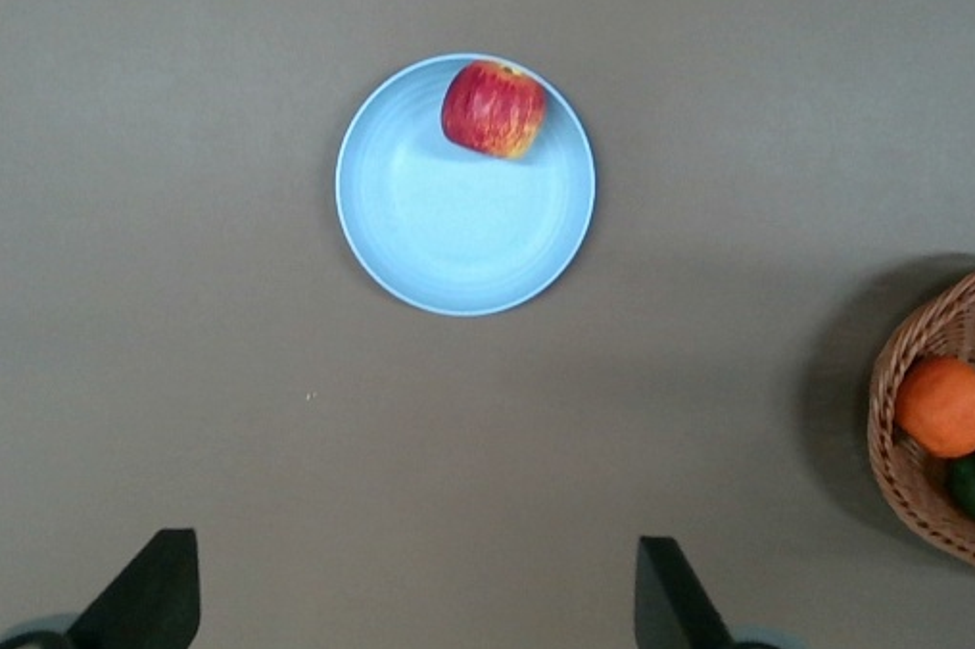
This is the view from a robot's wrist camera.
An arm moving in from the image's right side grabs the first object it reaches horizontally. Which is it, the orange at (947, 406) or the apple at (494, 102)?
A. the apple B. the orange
B. the orange
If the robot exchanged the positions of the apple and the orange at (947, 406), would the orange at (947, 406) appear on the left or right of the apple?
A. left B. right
A. left
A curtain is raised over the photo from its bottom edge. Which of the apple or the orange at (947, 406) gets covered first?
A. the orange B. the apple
A. the orange
